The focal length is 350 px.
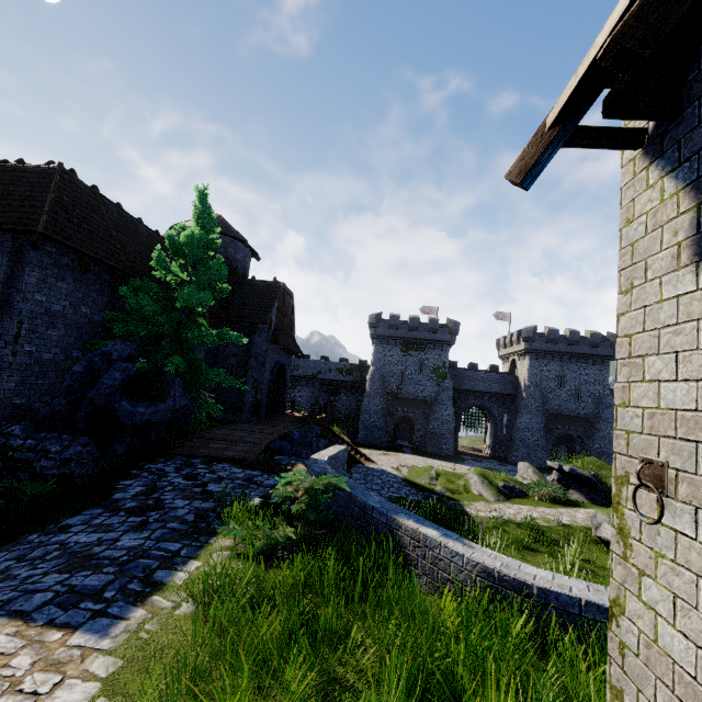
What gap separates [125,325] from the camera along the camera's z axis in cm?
1119

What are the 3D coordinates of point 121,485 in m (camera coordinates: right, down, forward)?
(-5.25, 3.07, 8.02)

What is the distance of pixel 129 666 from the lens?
3.08 meters

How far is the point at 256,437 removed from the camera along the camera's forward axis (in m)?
15.1

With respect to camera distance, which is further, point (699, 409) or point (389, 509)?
point (389, 509)

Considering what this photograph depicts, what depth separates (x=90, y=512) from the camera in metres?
6.68

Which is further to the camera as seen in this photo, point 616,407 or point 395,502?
point 395,502

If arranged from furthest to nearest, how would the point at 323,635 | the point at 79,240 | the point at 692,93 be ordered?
the point at 79,240 → the point at 323,635 → the point at 692,93

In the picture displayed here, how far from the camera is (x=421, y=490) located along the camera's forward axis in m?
17.1

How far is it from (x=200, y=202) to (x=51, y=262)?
5.34 metres

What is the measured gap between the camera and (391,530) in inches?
223

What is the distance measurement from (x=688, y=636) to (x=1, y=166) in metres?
19.0

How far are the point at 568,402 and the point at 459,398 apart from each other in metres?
13.1

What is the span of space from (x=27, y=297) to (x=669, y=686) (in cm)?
1397

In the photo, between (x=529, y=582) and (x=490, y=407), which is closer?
(x=529, y=582)

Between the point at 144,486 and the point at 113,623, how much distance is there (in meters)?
4.97

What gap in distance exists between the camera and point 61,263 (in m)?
10.8

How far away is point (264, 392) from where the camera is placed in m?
21.8

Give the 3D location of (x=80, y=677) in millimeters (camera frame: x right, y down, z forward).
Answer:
(-2239, 2702, 2906)

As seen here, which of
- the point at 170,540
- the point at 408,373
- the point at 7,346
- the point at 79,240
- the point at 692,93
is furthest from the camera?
the point at 408,373

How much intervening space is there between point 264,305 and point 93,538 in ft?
57.6

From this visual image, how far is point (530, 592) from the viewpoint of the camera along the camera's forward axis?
3986 millimetres

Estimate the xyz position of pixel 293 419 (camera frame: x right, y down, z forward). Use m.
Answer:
(-3.89, 4.63, 23.72)
